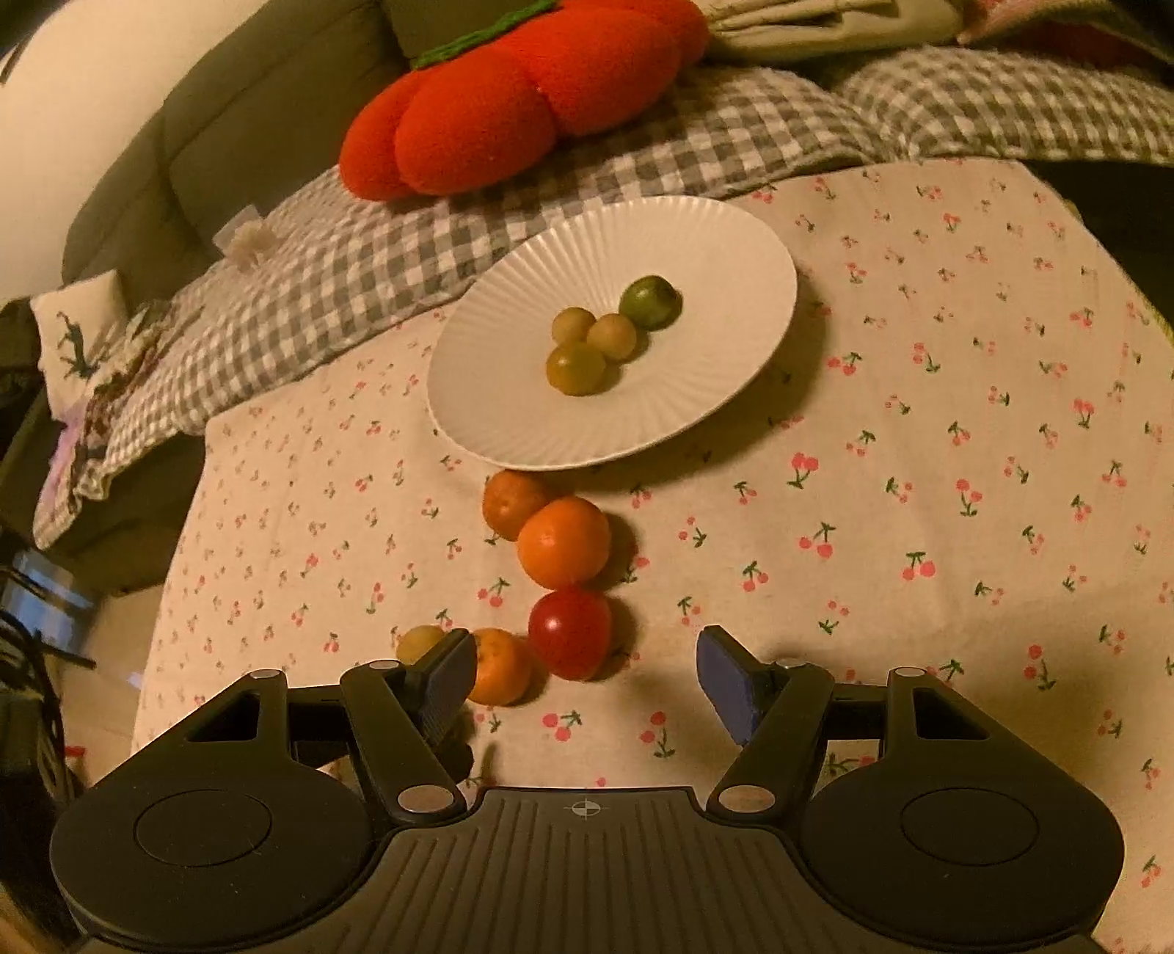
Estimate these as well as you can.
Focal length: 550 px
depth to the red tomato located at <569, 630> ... 21 cm.
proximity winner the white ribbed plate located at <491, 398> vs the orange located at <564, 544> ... The orange.
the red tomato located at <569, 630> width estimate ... 3 cm.
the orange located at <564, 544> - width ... 4 cm.
